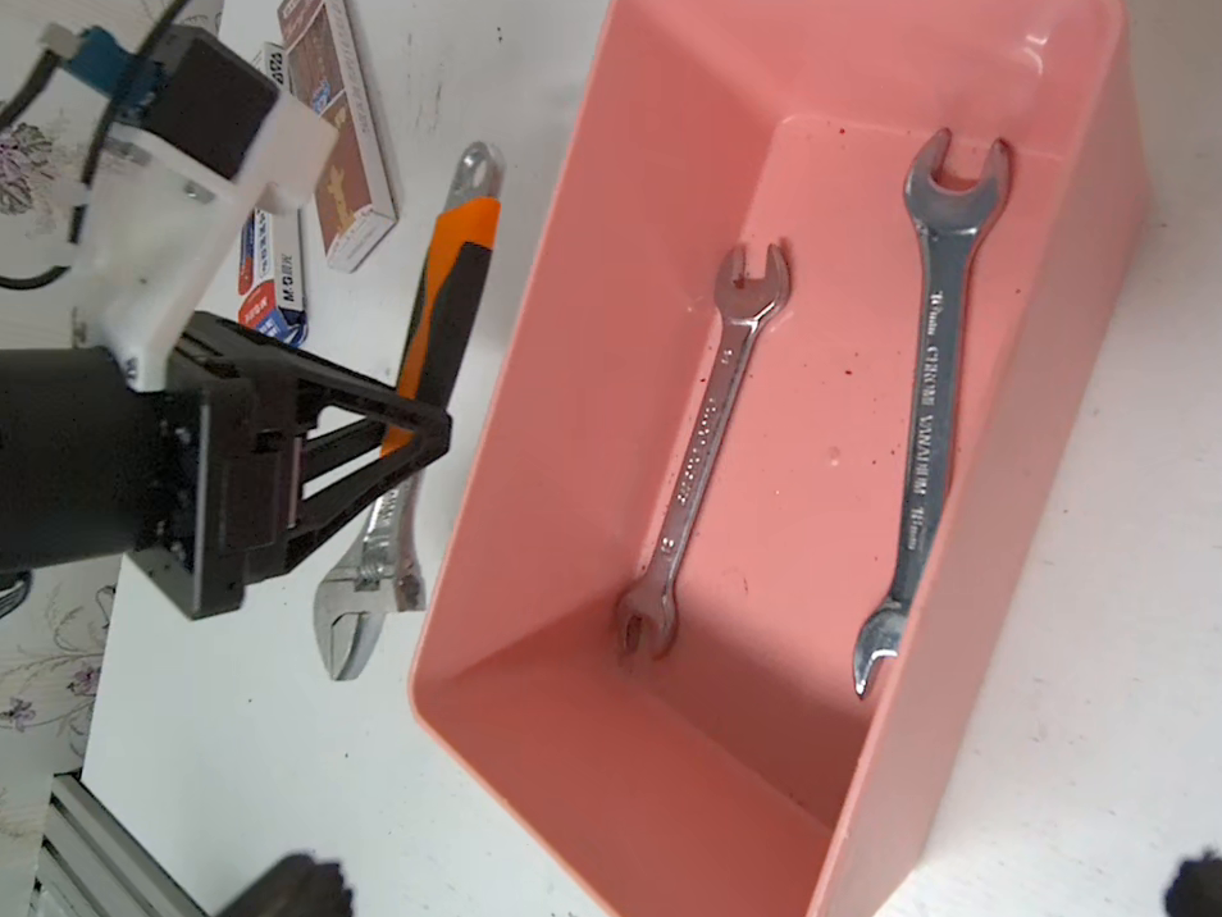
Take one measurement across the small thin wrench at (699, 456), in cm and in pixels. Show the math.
Physical span ~ 13.9 cm
Edges: (640, 653), (754, 279)
Apparent span = sqrt((754 - 640)**2 + (653 - 279)**2) = 391 px
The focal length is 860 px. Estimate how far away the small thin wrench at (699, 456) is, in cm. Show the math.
Depth = focal length * physical span / apparent span = 860 * 13.9 / 391 = 30.6 cm
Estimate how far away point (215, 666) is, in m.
0.52
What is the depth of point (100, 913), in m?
0.56
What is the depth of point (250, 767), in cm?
48.4
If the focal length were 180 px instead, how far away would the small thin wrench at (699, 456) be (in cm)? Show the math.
Depth = focal length * physical span / apparent span = 180 * 13.9 / 391 = 6.4 cm
